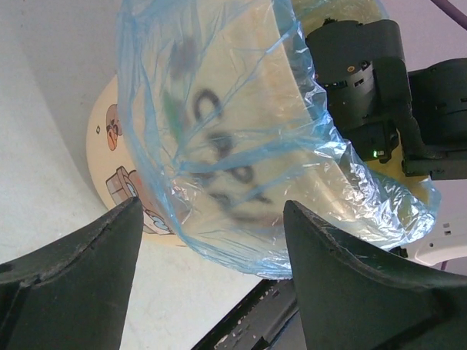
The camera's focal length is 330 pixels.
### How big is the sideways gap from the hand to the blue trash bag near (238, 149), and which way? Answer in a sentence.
The side-to-side move that centers the gripper on the blue trash bag near (238, 149) is 1.4 centimeters to the right.

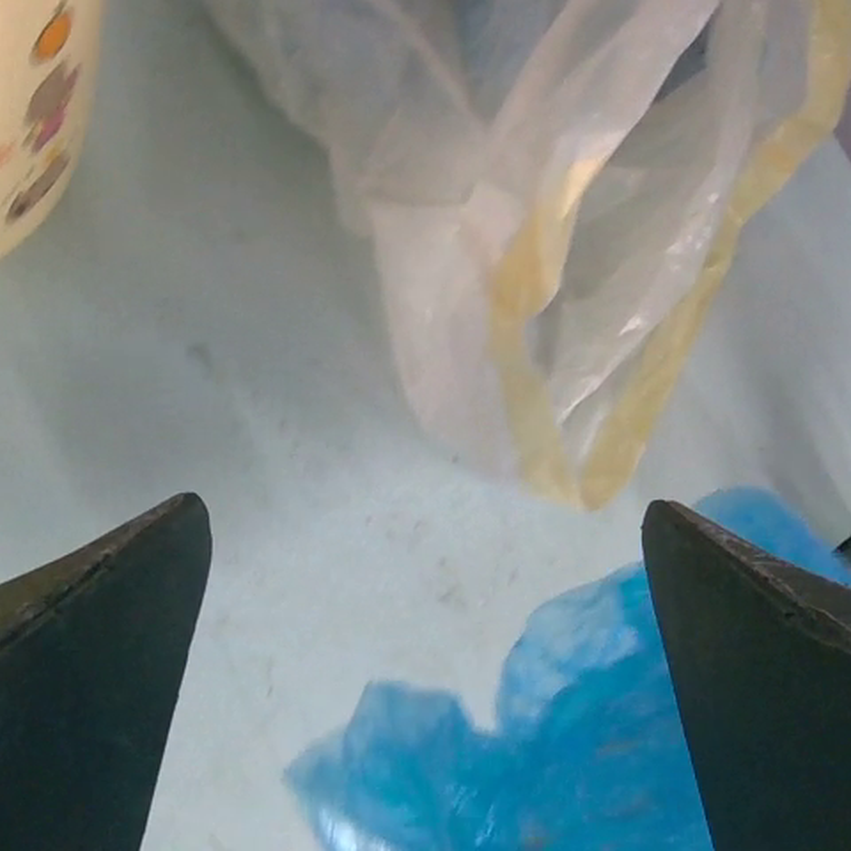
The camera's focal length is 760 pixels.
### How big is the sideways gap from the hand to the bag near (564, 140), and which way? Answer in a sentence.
The side-to-side move that centers the gripper on the bag near (564, 140) is 5.9 centimeters to the right.

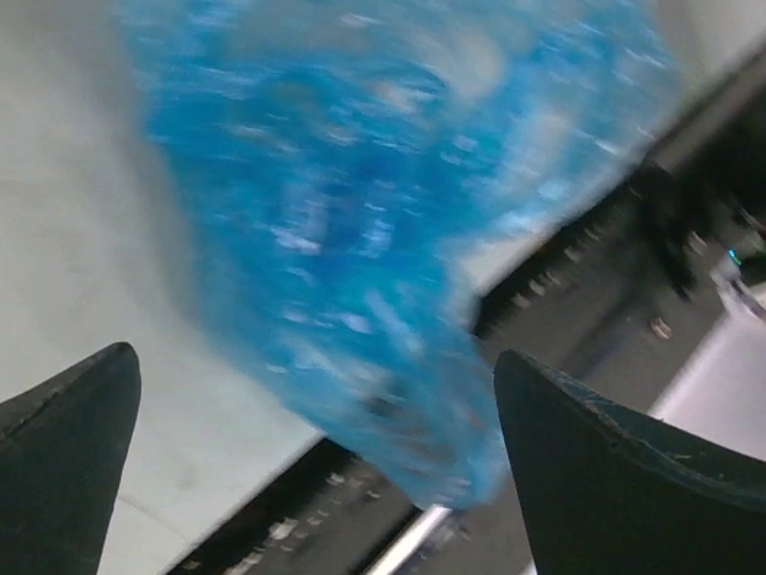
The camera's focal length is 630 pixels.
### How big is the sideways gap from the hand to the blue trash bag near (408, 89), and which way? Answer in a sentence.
The side-to-side move that centers the gripper on the blue trash bag near (408, 89) is 3.5 centimeters to the right.

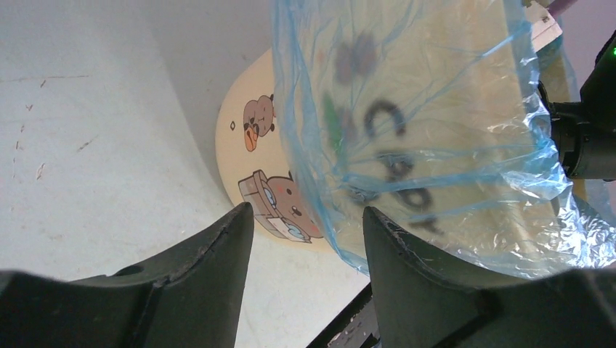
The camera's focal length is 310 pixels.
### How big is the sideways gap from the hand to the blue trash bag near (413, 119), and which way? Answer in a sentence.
The side-to-side move that centers the gripper on the blue trash bag near (413, 119) is 4.6 centimeters to the right.

